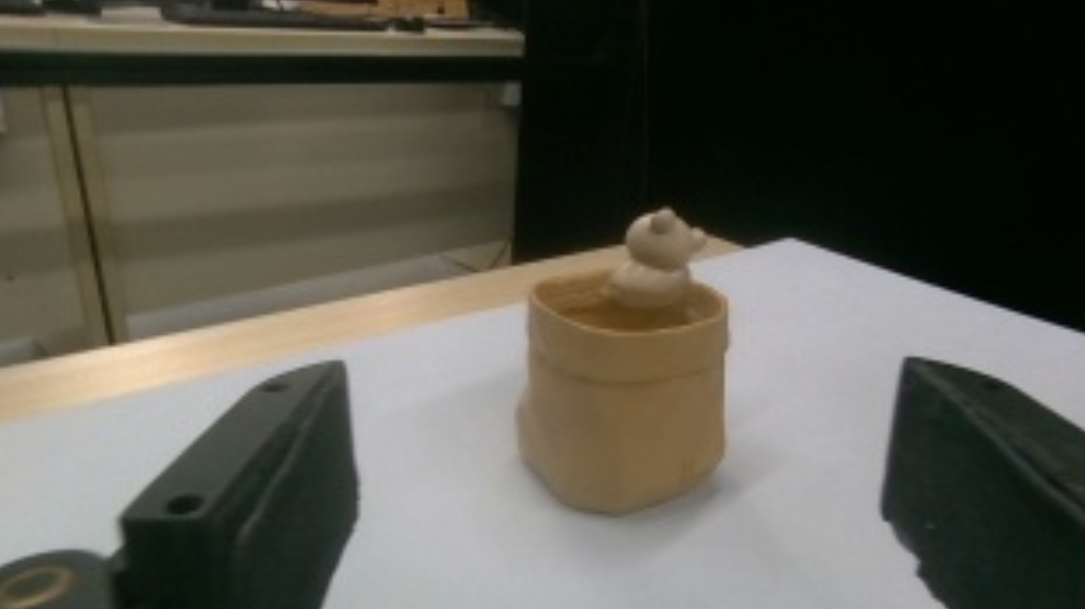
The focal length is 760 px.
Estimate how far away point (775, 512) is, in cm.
30.5
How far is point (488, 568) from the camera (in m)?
0.262
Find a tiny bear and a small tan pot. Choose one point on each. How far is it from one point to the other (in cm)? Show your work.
Tiny bear: at (652, 281), depth: about 30.1 cm
Small tan pot: at (621, 414), depth: about 27.1 cm
Difference in the image plane: about 5.3 cm
Depth difference = 30.1 - 27.1 = 3.0 cm
Straight-line distance = sqrt(difference in the image plane^2 + depth difference^2) = sqrt(5.3^2 + 3.0^2) = 6.1 cm
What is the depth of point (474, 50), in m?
1.265
